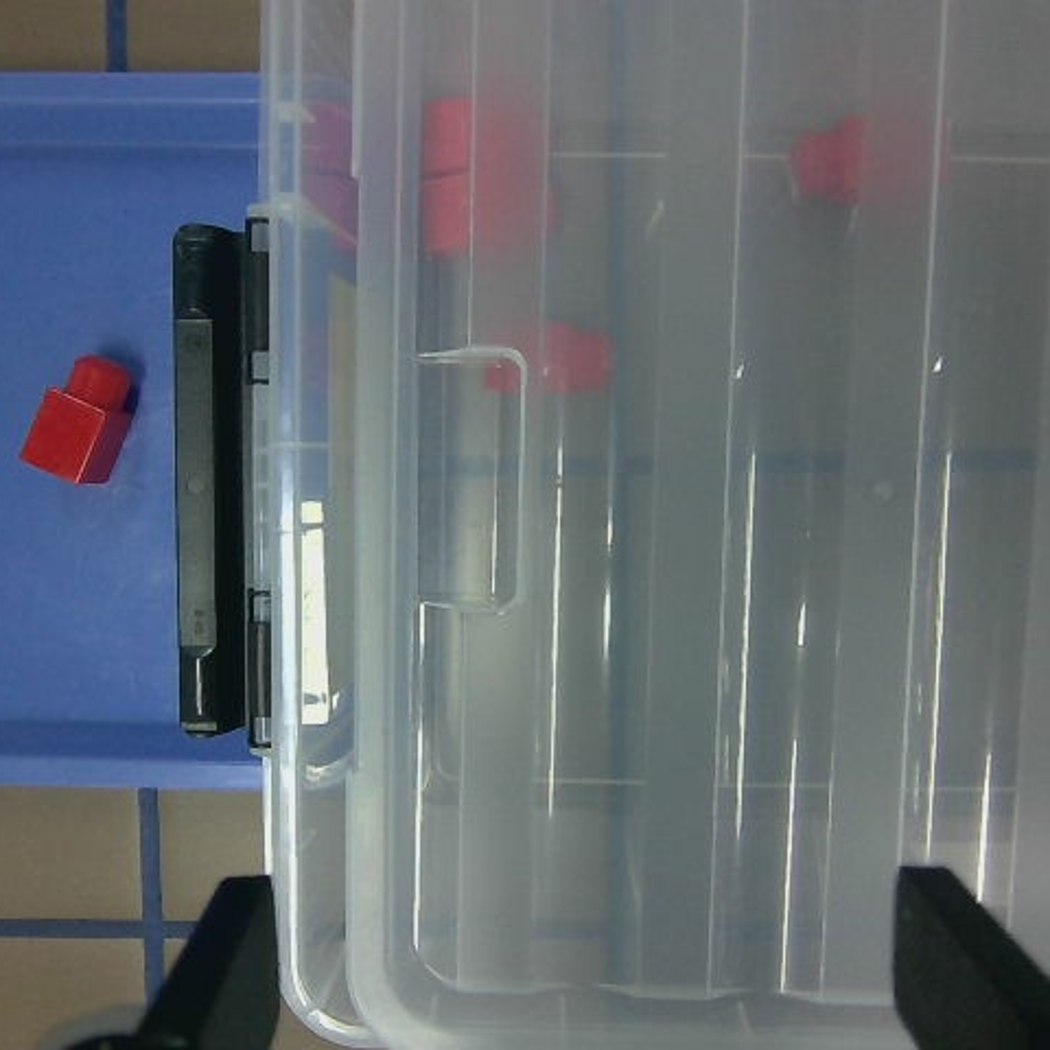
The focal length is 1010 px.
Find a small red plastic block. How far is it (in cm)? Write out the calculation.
Position in the image: (82, 423)
Endpoints: (59, 478), (110, 359)
Size in pixels = √((110 - 59)² + (478 - 359)²) = 129 px
Actual size ≈ 6.0 cm
Depth = focal length · actual size / size in pixels = 1010 · 6.0 / 129 = 47.0 cm
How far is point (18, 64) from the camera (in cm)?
48.4
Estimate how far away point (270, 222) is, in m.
0.325
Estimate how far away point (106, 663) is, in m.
0.504
